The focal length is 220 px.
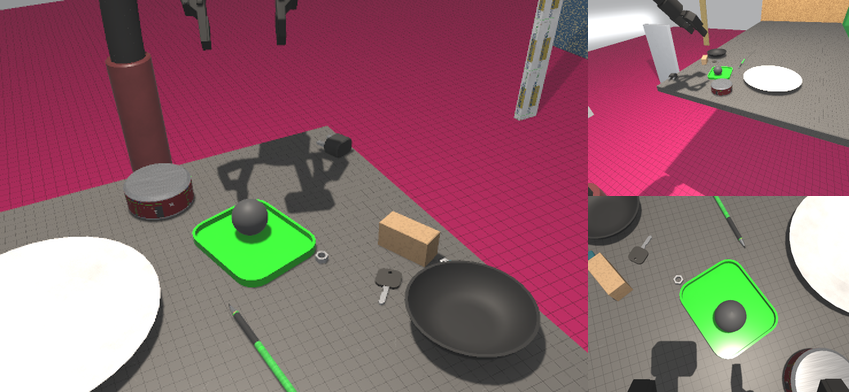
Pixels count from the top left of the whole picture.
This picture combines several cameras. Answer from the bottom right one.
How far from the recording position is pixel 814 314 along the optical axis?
0.32 meters

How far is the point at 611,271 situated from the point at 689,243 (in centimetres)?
12.4

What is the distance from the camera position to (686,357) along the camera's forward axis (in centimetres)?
30.0

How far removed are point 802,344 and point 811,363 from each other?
43 millimetres

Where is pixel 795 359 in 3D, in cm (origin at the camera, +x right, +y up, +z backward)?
(9.9, -8.3, -28.0)

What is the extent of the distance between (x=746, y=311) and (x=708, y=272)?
0.08 metres

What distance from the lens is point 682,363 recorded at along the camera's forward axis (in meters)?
0.30

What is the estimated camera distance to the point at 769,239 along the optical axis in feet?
1.18

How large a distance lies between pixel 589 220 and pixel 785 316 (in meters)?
0.34

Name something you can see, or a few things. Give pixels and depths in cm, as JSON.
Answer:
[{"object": "ball", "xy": [730, 316], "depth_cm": 27.3}, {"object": "tray", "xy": [719, 290], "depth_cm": 32.7}, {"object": "nut", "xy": [676, 277], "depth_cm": 33.1}, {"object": "can", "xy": [815, 369], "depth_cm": 26.7}, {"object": "pen", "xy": [729, 220], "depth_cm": 36.0}, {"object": "key", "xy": [639, 253], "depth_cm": 34.2}]

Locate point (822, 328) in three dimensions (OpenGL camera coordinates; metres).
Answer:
(0.150, -0.050, -0.318)

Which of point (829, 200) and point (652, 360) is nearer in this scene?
point (652, 360)

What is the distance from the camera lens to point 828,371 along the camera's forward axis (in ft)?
0.88

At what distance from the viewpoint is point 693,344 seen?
306 mm

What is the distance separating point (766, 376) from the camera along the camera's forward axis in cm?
29.6

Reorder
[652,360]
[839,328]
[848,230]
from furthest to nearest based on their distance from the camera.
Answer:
[848,230] → [839,328] → [652,360]

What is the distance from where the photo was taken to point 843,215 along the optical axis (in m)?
0.37

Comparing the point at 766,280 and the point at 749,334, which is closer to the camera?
the point at 749,334
